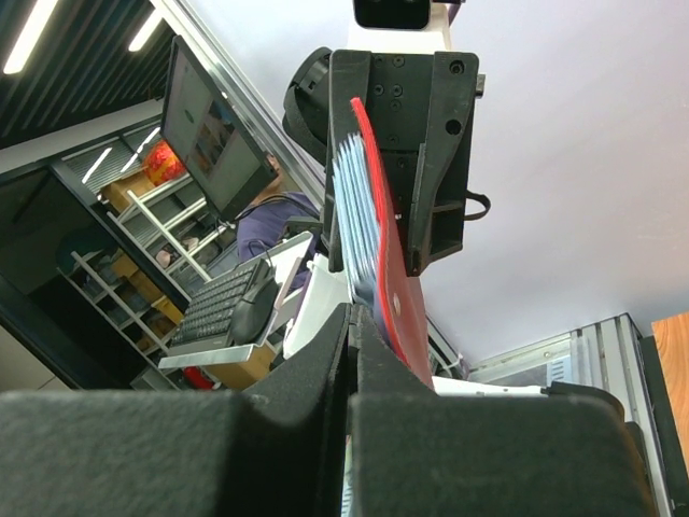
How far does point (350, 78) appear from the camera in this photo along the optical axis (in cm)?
22.8

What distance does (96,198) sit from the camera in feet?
14.309

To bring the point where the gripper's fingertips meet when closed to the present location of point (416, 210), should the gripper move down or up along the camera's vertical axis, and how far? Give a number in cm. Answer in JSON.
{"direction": "up", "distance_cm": 3.9}

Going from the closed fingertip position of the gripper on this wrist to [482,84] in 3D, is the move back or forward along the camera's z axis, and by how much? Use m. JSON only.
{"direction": "forward", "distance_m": 0.082}

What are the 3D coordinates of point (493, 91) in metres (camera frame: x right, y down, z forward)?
(0.196, -0.219, 0.592)

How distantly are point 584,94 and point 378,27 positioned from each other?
0.420m

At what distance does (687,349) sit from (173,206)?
14.672 feet

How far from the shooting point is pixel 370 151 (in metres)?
0.191

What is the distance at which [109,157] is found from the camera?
4.573 m

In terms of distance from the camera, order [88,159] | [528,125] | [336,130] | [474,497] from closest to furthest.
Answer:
[474,497] < [336,130] < [528,125] < [88,159]

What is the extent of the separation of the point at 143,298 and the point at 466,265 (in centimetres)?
436.3

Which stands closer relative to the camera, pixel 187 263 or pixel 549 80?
pixel 549 80

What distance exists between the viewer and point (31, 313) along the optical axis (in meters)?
3.745

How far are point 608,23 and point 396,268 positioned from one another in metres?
0.520

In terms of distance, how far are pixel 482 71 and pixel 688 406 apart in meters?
0.468

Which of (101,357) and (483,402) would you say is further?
(101,357)

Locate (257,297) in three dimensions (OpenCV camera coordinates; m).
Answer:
(-0.110, 0.051, 0.606)

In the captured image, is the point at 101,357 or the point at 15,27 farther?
the point at 101,357

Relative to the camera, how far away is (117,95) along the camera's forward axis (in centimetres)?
452.1

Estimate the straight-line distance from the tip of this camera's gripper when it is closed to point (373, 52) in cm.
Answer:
16.0

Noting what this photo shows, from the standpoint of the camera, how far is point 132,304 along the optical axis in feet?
14.859

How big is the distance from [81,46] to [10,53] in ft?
2.163

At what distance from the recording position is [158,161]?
4347 millimetres

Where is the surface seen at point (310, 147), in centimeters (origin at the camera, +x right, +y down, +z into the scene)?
(-2.6, -8.6, 36.1)

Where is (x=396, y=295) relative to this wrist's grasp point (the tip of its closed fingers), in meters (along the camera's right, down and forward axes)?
(0.015, -0.006, 0.008)

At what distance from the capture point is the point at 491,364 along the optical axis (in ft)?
2.616

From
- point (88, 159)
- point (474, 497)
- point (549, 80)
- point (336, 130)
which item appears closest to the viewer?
point (474, 497)
